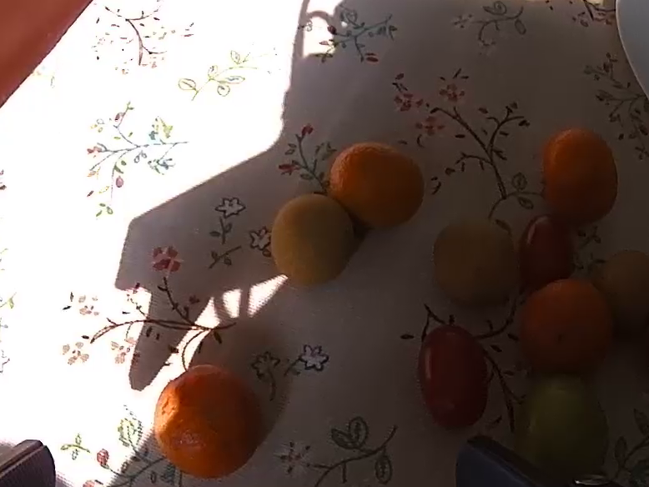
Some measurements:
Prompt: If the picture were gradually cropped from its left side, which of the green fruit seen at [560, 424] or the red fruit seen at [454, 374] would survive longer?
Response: The green fruit.

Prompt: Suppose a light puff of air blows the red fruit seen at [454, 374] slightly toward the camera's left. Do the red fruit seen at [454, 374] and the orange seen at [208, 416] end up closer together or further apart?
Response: Closer together.

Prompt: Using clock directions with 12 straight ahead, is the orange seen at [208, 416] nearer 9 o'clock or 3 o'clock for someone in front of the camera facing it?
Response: 3 o'clock.

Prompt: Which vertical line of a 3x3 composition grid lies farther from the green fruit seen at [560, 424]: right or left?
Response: Left.

